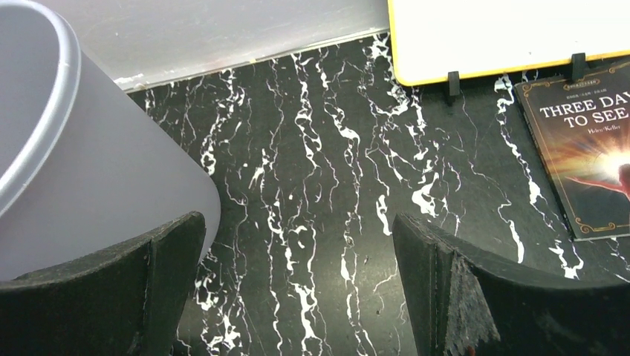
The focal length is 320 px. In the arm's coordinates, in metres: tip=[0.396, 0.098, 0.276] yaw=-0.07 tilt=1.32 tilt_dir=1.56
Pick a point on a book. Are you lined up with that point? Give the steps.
Book: at (576, 111)
Spot straight below the gripper: (359, 285)
Offset right in the picture ≈ 0.281 m
Offset up in the picture ≈ 0.189 m
Picture right, in the arm's axes = (cos(yaw), sin(yaw)) = (cos(-0.07), sin(-0.07)) = (0.998, -0.070)
Picture up, in the arm's axes = (-sin(yaw), cos(yaw)) = (0.070, 0.998)
Move = offset right × picture right + offset up × picture up = 0.281 × (0.998, -0.070) + 0.189 × (0.070, 0.998) = (0.294, 0.169) m
New position = tip + move = (0.396, 0.098) + (0.294, 0.169) = (0.690, 0.267) m
Length of the move = √(0.294² + 0.169²) = 0.339 m
Lined up (within 0.02 m)? 0.339 ≥ 0.02, so no
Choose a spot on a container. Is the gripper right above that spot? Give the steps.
Container: at (101, 179)
Spot straight below the gripper: (359, 285)
Offset right in the picture ≈ -0.176 m
Offset up in the picture ≈ 0.063 m
Picture right, in the arm's axes = (cos(yaw), sin(yaw)) = (cos(-0.07), sin(-0.07)) = (0.998, -0.070)
Picture up, in the arm's axes = (-sin(yaw), cos(yaw)) = (0.070, 0.998)
Move = offset right × picture right + offset up × picture up = -0.176 × (0.998, -0.070) + 0.063 × (0.070, 0.998) = (-0.171, 0.075) m
New position = tip + move = (0.396, 0.098) + (-0.171, 0.075) = (0.225, 0.173) m
Length of the move = √((-0.171)² + 0.075²) = 0.187 m
Lined up (within 0.02 m)? 0.187 ≥ 0.02, so no
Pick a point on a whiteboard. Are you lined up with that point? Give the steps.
Whiteboard: at (486, 37)
Spot straight below the gripper: (359, 285)
Offset right in the picture ≈ 0.192 m
Offset up in the picture ≈ 0.289 m
Picture right, in the arm's axes = (cos(yaw), sin(yaw)) = (cos(-0.07), sin(-0.07)) = (0.998, -0.070)
Picture up, in the arm's axes = (-sin(yaw), cos(yaw)) = (0.070, 0.998)
Move = offset right × picture right + offset up × picture up = 0.192 × (0.998, -0.070) + 0.289 × (0.070, 0.998) = (0.212, 0.275) m
New position = tip + move = (0.396, 0.098) + (0.212, 0.275) = (0.608, 0.373) m
Length of the move = √(0.212² + 0.275²) = 0.347 m
Lined up (within 0.02 m)? 0.347 ≥ 0.02, so no
